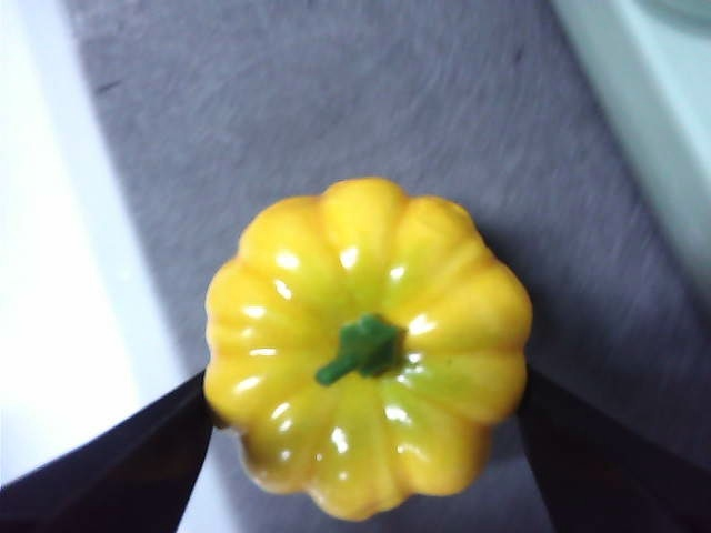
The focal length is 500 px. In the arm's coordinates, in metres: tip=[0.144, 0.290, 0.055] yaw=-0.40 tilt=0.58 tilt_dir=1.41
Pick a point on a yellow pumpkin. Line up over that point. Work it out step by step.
Yellow pumpkin: pixel (367, 333)
Going straight down, the gripper lands at: (368, 385)
Error right in the picture ≈ 0.004 m
Error up in the picture ≈ 0.010 m
Picture right, in the arm's axes = (cos(yaw), sin(yaw)) = (cos(-0.40), sin(-0.40)) = (0.921, -0.389)
Picture up, in the arm's axes = (-sin(yaw), cos(yaw)) = (0.389, 0.921)
Move = error right × picture right + error up × picture up = 0.004 × (0.921, -0.389) + 0.010 × (0.389, 0.921) = (0.008, 0.008) m
New position = tip + move = (0.144, 0.290) + (0.008, 0.008) = (0.152, 0.298) m
Distance to move = √(0.008² + 0.008²) = 0.011 m
Lined up to begin with (within 0.02 m)? 0.011 < 0.02, so yes
